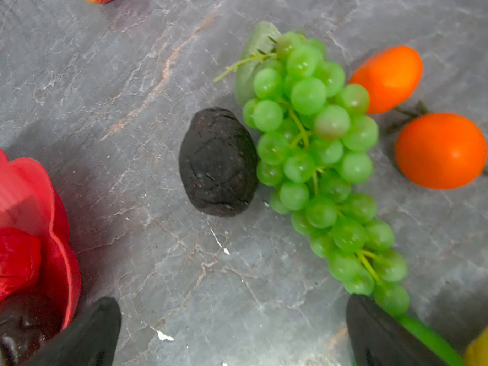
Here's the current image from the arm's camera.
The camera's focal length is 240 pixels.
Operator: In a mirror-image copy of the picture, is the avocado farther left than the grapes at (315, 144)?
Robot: no
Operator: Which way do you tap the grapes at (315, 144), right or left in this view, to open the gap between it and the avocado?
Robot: right
